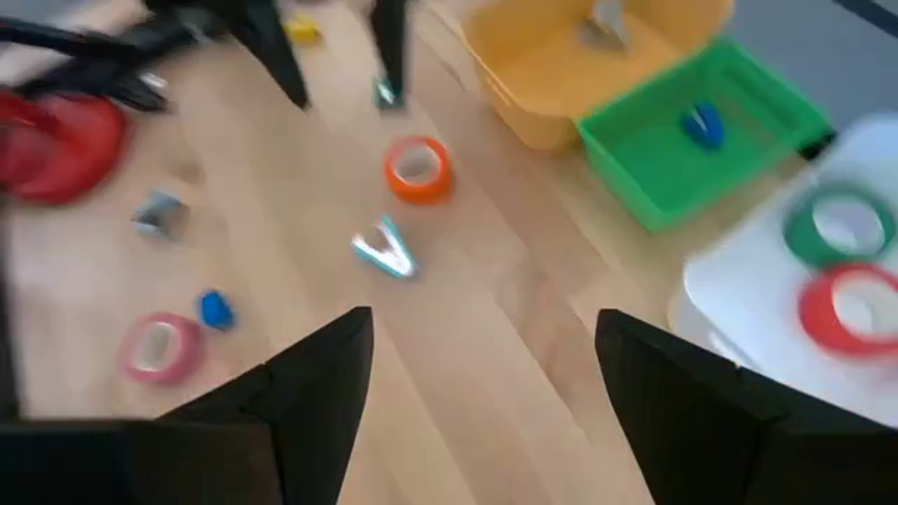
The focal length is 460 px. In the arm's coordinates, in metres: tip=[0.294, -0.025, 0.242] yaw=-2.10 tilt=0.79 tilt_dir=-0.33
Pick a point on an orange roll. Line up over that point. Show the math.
Orange roll: pixel (418, 167)
Spot straight below the gripper: (526, 411)
Error right in the image: about -0.090 m
Error up in the image: about 0.224 m
Image right, in the arm's axes = (cos(yaw), sin(yaw)) = (cos(-2.10), sin(-2.10)) = (-0.505, -0.863)
Image up, in the arm's axes = (-sin(yaw), cos(yaw)) = (0.863, -0.505)
Move = error right * image right + error up * image up = -0.090 * (-0.505, -0.863) + 0.224 * (0.863, -0.505) = (0.239, -0.035) m
New position = tip + move = (0.294, -0.025) + (0.239, -0.035) = (0.533, -0.060) m
Distance to move = sqrt(0.239^2 + (-0.035)^2) = 0.242 m
Lined up already (within 0.02 m)? 0.242 >= 0.02, so no
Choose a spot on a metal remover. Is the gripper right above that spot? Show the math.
Metal remover: pixel (385, 251)
Spot straight below the gripper: (526, 411)
Error right in the image: about -0.120 m
Error up in the image: about 0.140 m
Image right, in the arm's axes = (cos(yaw), sin(yaw)) = (cos(-2.10), sin(-2.10)) = (-0.505, -0.863)
Image up, in the arm's axes = (-sin(yaw), cos(yaw)) = (0.863, -0.505)
Move = error right * image right + error up * image up = -0.120 * (-0.505, -0.863) + 0.140 * (0.863, -0.505) = (0.181, 0.033) m
New position = tip + move = (0.294, -0.025) + (0.181, 0.033) = (0.475, 0.008) m
Distance to move = sqrt(0.181^2 + 0.033^2) = 0.184 m
Lined up (within 0.02 m)? 0.184 >= 0.02, so no
